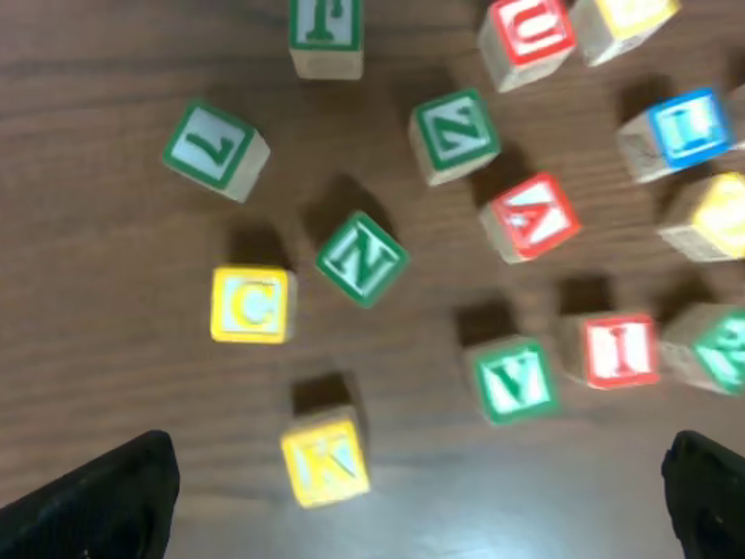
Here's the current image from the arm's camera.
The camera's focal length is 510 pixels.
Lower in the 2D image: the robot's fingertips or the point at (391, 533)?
The point at (391, 533)

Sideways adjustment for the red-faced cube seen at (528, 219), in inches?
Right: 1.9 in

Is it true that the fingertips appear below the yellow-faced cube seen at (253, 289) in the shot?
Yes

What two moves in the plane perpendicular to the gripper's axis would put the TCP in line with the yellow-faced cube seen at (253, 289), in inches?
Left: 2.6 in, down: 0.9 in

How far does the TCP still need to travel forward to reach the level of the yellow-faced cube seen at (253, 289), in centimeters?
11.4 cm

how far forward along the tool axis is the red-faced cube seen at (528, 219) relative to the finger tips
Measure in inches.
5.4 in

